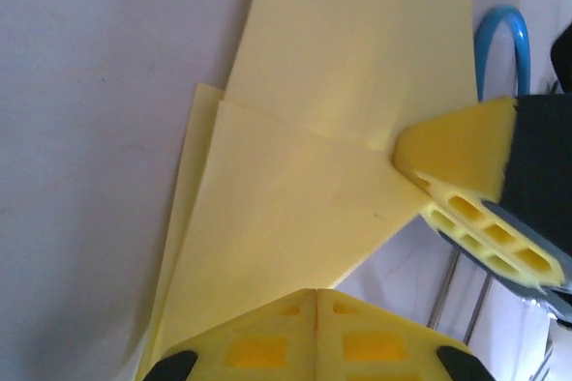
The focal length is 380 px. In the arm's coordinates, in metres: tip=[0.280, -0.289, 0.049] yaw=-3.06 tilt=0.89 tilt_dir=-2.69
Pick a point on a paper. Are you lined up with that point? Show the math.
Paper: at (355, 49)
Spot straight below the gripper: (237, 273)
Gap right in the picture: about 0.056 m
Gap up in the picture: about 0.070 m
Picture right, in the arm's axes = (cos(yaw), sin(yaw)) = (cos(-3.06), sin(-3.06)) = (-0.997, -0.082)
Picture up, in the arm's axes = (-sin(yaw), cos(yaw)) = (0.082, -0.997)
Move = gap right * picture right + gap up * picture up = 0.056 * (-0.997, -0.082) + 0.070 * (0.082, -0.997) = (-0.050, -0.074) m
New position = tip + move = (0.280, -0.289) + (-0.050, -0.074) = (0.230, -0.363) m
Distance to move = sqrt((-0.050)^2 + (-0.074)^2) = 0.089 m
Lined up (within 0.02 m)? 0.089 >= 0.02, so no
